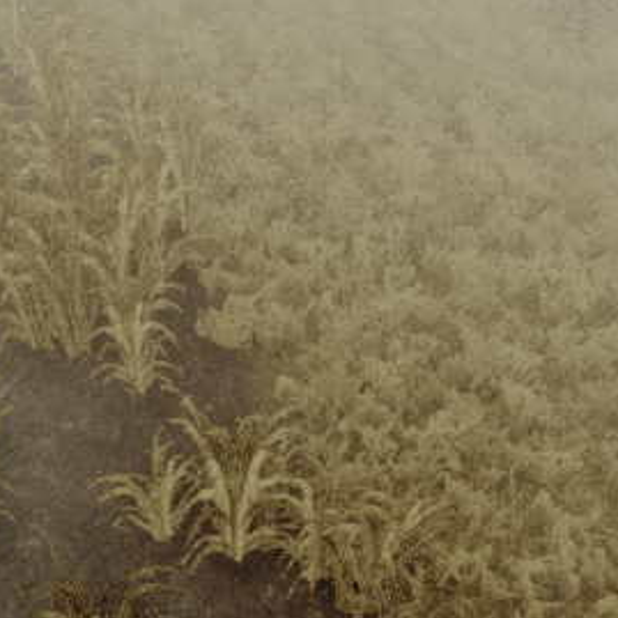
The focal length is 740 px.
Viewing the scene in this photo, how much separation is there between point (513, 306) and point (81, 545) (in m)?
4.78

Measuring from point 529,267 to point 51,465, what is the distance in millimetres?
4881

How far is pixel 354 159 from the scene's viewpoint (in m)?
9.41

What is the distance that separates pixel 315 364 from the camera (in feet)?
24.1

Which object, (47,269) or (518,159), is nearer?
(47,269)

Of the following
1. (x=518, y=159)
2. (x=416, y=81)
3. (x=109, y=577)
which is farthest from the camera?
(x=416, y=81)

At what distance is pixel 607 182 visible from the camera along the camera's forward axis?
9.17 m

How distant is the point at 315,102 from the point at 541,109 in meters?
3.30

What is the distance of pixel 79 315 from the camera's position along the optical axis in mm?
6950

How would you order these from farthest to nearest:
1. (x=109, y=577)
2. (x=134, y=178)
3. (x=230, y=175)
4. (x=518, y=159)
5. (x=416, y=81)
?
1. (x=416, y=81)
2. (x=518, y=159)
3. (x=230, y=175)
4. (x=134, y=178)
5. (x=109, y=577)

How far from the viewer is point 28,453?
6.63 meters

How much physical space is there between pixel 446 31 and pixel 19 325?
26.9 feet

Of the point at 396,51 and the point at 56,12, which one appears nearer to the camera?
the point at 56,12

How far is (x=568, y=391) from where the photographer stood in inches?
284

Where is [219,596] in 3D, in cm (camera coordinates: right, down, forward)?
(-61, 215, 584)

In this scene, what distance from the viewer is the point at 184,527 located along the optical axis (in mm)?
6209

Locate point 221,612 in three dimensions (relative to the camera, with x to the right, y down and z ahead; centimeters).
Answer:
(-58, 224, 577)

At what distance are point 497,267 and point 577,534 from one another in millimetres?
3231

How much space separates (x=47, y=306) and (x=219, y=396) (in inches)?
63.6

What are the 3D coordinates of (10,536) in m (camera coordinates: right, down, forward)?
(-2.15, 1.69, 6.15)

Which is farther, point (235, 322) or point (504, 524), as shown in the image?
point (235, 322)

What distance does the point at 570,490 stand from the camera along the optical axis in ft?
21.3

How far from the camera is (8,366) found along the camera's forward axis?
7.21 meters
